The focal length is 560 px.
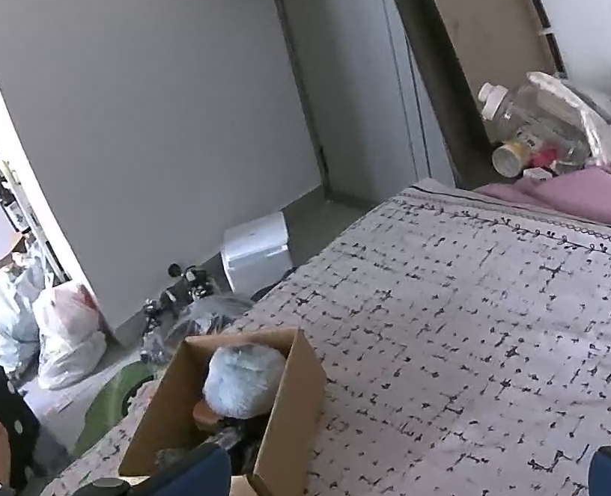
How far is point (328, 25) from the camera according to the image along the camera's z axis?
62.43 inches

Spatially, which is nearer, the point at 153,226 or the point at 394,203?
the point at 394,203

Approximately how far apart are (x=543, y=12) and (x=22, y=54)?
123.3cm

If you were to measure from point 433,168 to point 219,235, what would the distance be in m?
0.689

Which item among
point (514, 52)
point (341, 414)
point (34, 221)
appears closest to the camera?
point (341, 414)

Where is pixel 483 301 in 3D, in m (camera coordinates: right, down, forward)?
(0.210, 0.063, 0.640)

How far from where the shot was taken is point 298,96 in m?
1.833

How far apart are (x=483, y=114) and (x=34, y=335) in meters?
1.438

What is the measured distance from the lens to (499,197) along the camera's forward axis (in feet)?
2.761

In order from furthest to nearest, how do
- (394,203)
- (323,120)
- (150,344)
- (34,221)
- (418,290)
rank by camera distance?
(323,120), (34,221), (150,344), (394,203), (418,290)

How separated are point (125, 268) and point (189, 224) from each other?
23.6 centimetres

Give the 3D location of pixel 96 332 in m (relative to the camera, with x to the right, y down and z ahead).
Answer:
(-0.620, 0.229, 1.550)

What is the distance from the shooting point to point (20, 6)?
1187 millimetres

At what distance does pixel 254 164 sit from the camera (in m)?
1.789

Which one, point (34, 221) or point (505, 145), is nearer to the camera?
point (505, 145)

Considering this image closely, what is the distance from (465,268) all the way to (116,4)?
119.1 cm

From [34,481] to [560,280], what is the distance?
4.207ft

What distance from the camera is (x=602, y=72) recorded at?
1.029 metres

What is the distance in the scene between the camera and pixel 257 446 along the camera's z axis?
0.511 metres

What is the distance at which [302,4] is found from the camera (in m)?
1.613

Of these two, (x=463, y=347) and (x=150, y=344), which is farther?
(x=150, y=344)

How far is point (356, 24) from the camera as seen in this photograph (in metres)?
1.502

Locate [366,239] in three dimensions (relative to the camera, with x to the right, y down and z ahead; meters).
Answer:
(0.090, -0.012, 0.825)
